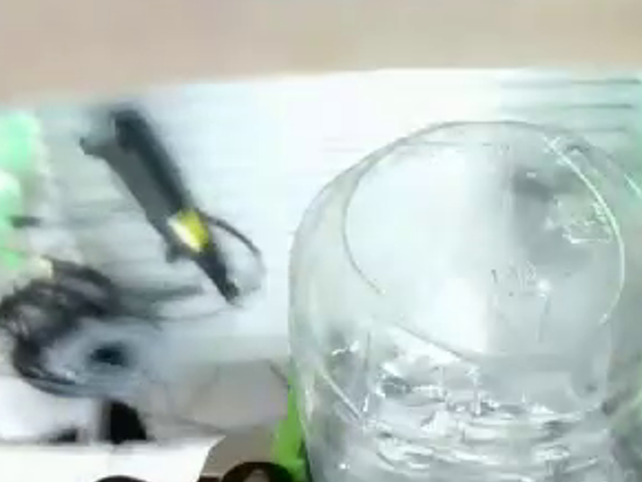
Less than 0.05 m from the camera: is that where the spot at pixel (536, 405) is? No
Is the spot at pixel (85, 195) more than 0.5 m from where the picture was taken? Yes
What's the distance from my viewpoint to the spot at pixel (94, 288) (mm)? 847 mm
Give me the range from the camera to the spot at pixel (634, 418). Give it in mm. 95 mm
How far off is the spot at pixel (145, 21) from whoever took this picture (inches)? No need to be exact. 20 in
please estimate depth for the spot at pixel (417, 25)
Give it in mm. 507 mm
